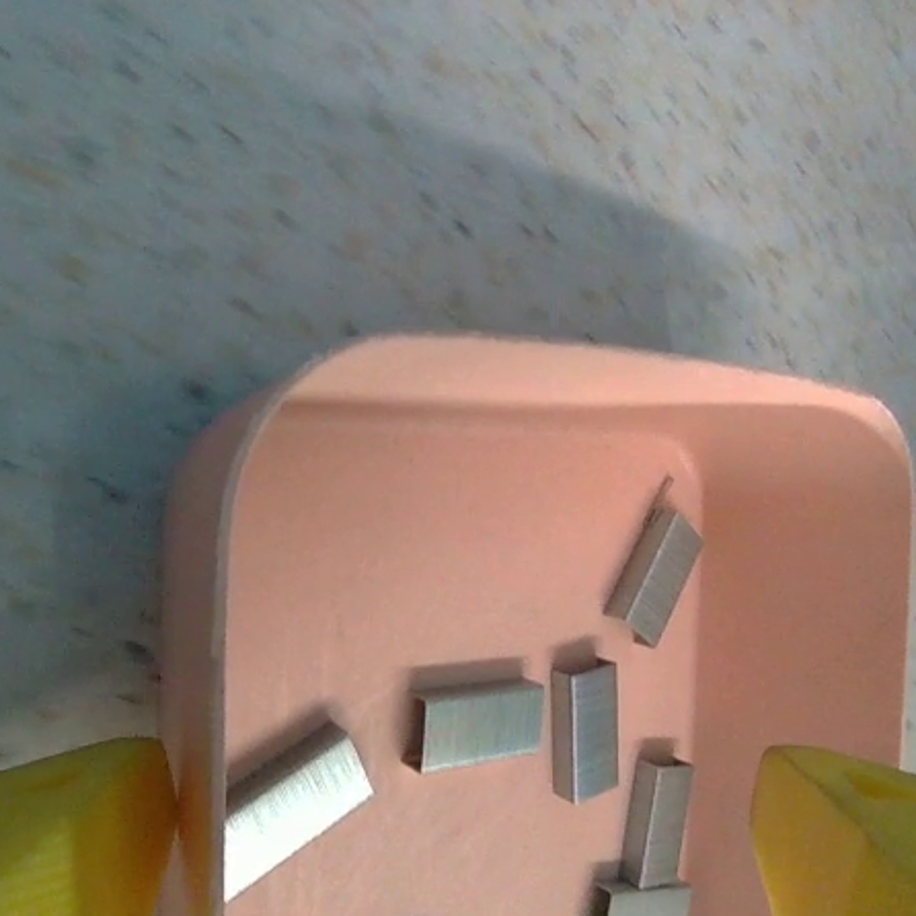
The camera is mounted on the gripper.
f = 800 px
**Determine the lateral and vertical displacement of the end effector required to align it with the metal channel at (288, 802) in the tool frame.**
left by 0.026 m; down by 0.023 m

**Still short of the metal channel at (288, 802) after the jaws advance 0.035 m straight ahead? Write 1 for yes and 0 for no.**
0

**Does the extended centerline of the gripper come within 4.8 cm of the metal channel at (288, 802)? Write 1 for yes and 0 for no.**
1

